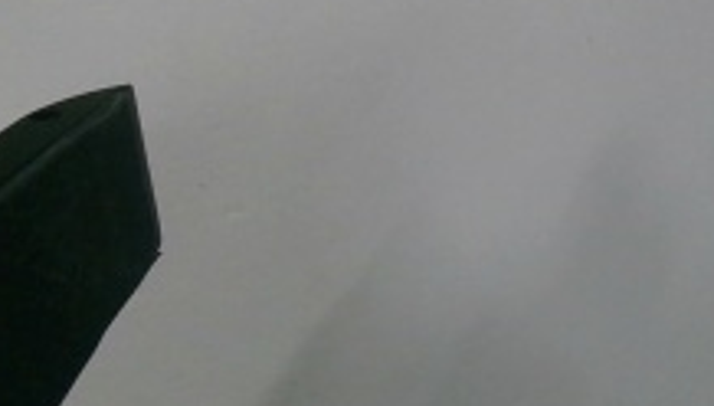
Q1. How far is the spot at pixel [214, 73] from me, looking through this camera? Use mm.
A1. It's about 171 millimetres away.

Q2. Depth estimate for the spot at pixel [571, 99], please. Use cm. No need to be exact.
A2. It's about 16 centimetres away.

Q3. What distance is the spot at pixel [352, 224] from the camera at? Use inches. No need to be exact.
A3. Somewhere near 6 inches.

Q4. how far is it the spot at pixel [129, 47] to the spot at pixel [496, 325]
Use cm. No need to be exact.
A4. About 11 centimetres.

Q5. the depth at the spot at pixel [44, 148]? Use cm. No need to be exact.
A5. The camera is 8 centimetres from the spot at pixel [44, 148].

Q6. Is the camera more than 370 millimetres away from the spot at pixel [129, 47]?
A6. no

